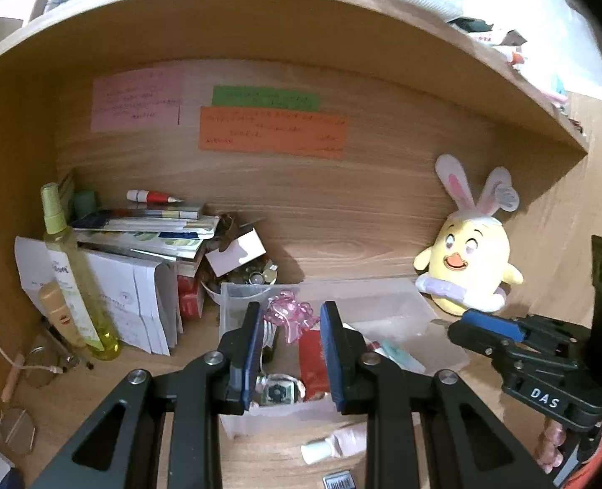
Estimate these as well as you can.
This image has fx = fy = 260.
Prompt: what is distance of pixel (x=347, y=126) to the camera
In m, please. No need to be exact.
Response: Approximately 0.34 m

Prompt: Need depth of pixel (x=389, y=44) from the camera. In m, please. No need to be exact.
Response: Approximately 0.16 m

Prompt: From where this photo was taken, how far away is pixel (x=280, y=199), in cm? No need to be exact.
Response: Approximately 38 cm

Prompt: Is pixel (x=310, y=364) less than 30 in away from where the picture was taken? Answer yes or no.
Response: Yes

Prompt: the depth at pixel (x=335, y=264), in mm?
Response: Approximately 449 mm

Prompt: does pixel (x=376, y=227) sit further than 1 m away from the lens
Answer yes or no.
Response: No

